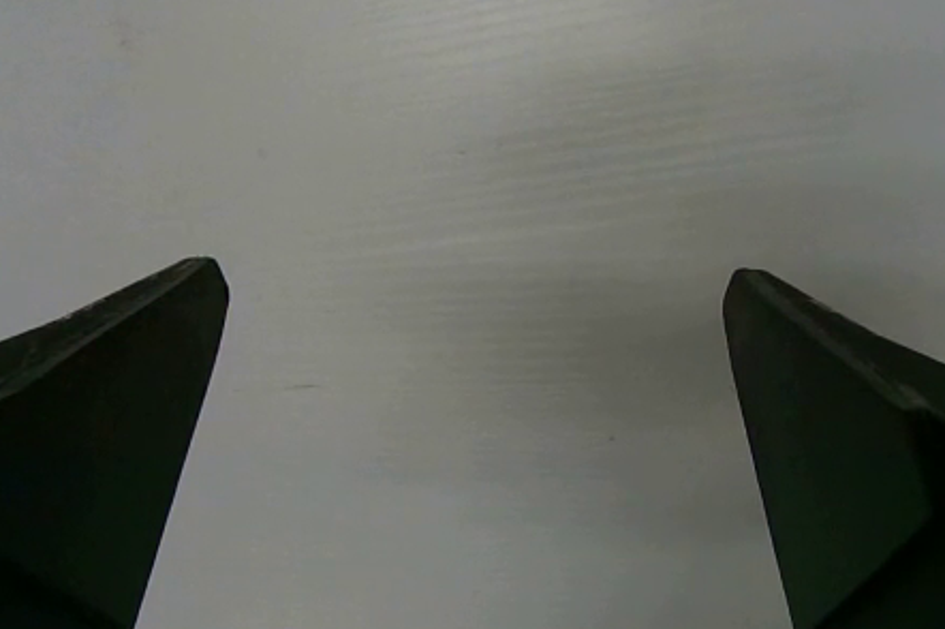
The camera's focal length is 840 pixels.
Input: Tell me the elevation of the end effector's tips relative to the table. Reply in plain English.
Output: The tips are 0.106 m up.
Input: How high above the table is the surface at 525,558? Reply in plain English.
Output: It's 0.000 m up.
